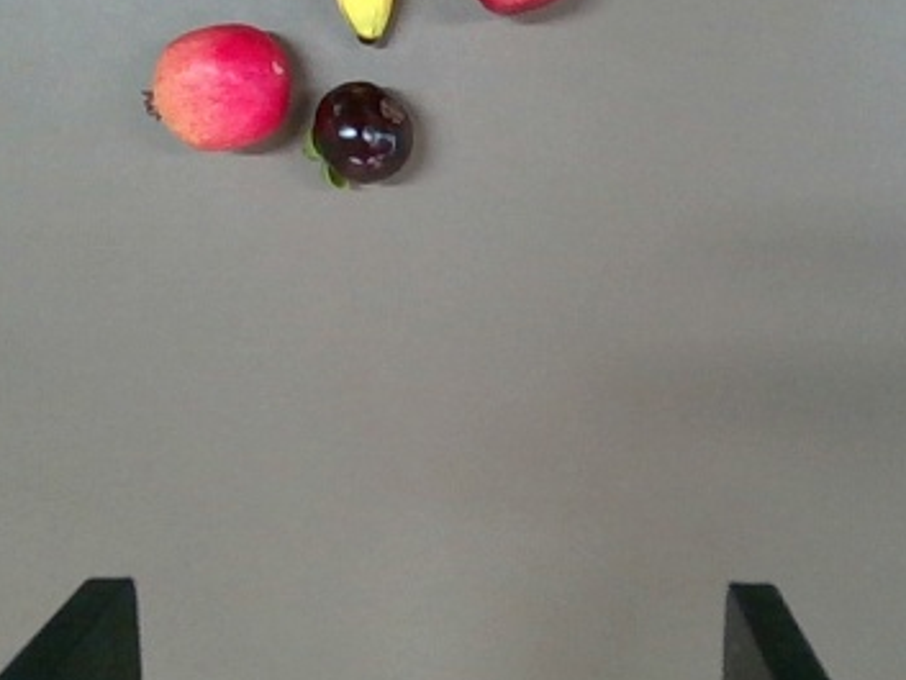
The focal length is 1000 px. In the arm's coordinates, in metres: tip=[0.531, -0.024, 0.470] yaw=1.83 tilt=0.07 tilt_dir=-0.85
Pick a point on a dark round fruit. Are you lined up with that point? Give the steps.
Dark round fruit: pixel (363, 124)
Going straight down, the gripper lands at: (523, 265)
Offset right in the picture: about -0.091 m
Offset up in the picture: about 0.091 m
Picture right, in the arm's axes = (cos(yaw), sin(yaw)) = (cos(1.83), sin(1.83)) = (-0.256, 0.967)
Picture up, in the arm's axes = (-sin(yaw), cos(yaw)) = (-0.967, -0.256)
Move = offset right * picture right + offset up * picture up = -0.091 * (-0.256, 0.967) + 0.091 * (-0.967, -0.256) = (-0.065, -0.111) m
Goal = tip + move = (0.531, -0.024) + (-0.065, -0.111) = (0.466, -0.135) m
Length of the move = sqrt((-0.065)^2 + (-0.111)^2) = 0.129 m
Lined up (within 0.02 m)? 0.129 >= 0.02, so no
